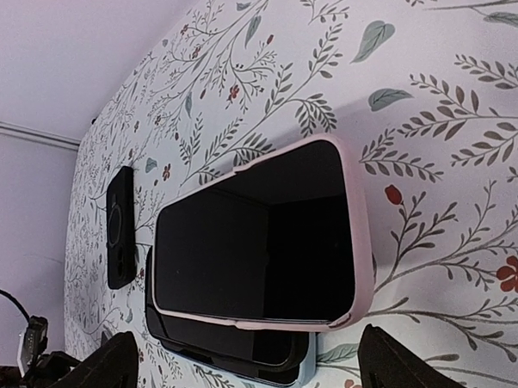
Query: The black phone case located at (120, 227) should sit in the middle of the final image. Adding canvas is not allowed, only trimming: which side, left or right?
Result: right
Query: If the black phone case located at (120, 227) were dragged vertically to the bottom of the photo, would the bottom-right quarter contain it?
Result: no
